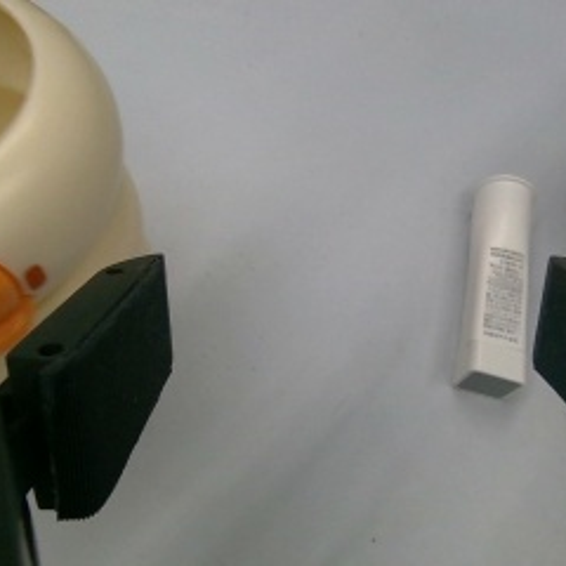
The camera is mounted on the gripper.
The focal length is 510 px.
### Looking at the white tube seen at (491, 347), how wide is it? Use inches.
0.8 inches.

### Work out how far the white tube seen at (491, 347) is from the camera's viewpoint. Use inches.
6.8 inches.

